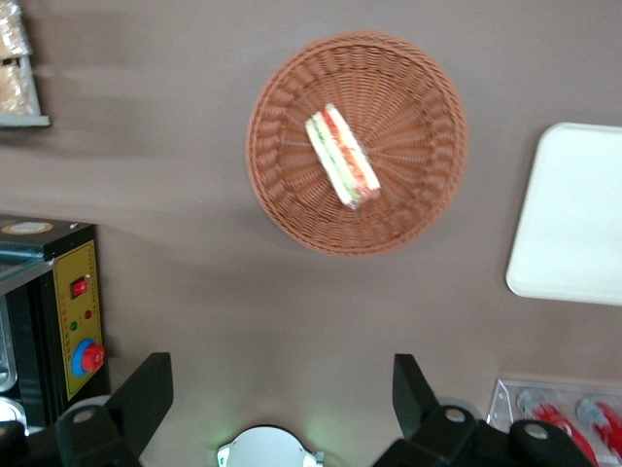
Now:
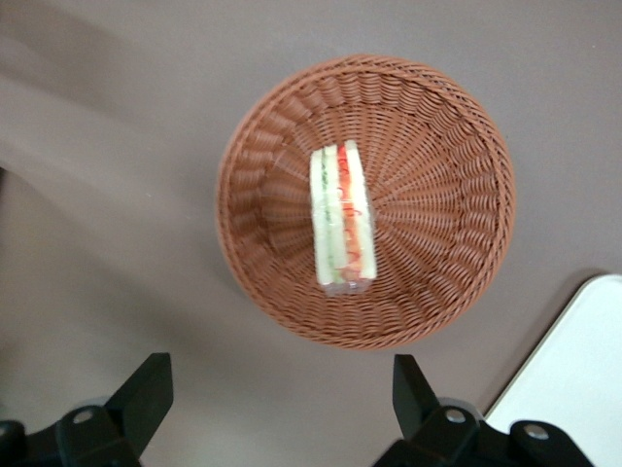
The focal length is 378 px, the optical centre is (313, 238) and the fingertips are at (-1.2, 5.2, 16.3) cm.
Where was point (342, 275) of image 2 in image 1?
[357, 192]
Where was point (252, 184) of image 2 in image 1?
[271, 163]
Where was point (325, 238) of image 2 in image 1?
[336, 174]
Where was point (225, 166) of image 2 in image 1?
[250, 156]
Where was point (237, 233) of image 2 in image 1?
[275, 200]
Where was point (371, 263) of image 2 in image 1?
[373, 177]
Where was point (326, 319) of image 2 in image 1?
[361, 238]
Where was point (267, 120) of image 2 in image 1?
[266, 112]
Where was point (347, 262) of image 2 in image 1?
[357, 182]
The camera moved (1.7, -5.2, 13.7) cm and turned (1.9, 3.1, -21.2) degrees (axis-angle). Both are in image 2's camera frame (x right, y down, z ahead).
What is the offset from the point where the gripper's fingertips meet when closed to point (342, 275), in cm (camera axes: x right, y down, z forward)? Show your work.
In image 1: (357, 192)
Lens distortion: small
Without the rotation = (357, 192) rotated by (-1.9, -3.1, 21.2) degrees = (348, 220)
Disparity in y = 220 − 275 = -55 px
Pixels from centre = 220 − 238 = -18 px
Depth = (focal length × move down − pixels from centre × move ahead) ÷ disparity = (378 × (-5.2) − (-18) × 13.7) ÷ (-55) = (-1965.6 − (-246.6)) ÷ (-55) = -1719 ÷ (-55) = 31.3 cm
Right of the camera = (x − centre x) × depth ÷ focal length = (342 − 313) × 31.3 ÷ 378 = 2.4 cm
Down from the camera = (y − centre y) × depth ÷ focal length = (275 − 238) × 31.3 ÷ 378 = 3.1 cm
Offset = (right, down, depth) − fingertips = (2.4, 3.1, 31.3) − (-1.2, 5.2, 16.3) = (3.6, -2.1, 15.0) cm
Between the fingers? no
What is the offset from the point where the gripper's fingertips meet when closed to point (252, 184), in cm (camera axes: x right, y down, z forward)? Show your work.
In image 1: (271, 163)
Lens distortion: small
Without the rotation = (271, 163) rotated by (-1.9, -3.1, 21.2) degrees = (279, 161)
Disparity in x = 279 − 252 = 27 px
Pixels from centre = 279 − 313 = -34 px
Depth = (focal length × move right − pixels from centre × move ahead) ÷ disparity = (378 × 1.7 − (-34) × 13.7) ÷ 27 = (642.6 − (-465.8)) ÷ 27 = 1108.4 ÷ 27 = 41.1 cm
Right of the camera = (x − centre x) × depth ÷ focal length = (252 − 313) × 41.1 ÷ 378 = -6.6 cm
Down from the camera = (y − centre y) × depth ÷ focal length = (184 − 238) × 41.1 ÷ 378 = -5.9 cm
Offset = (right, down, depth) − fingertips = (-6.6, -5.9, 41.1) − (-1.2, 5.2, 16.3) = (-5.4, -11.1, 24.8) cm
Between the fingers? no
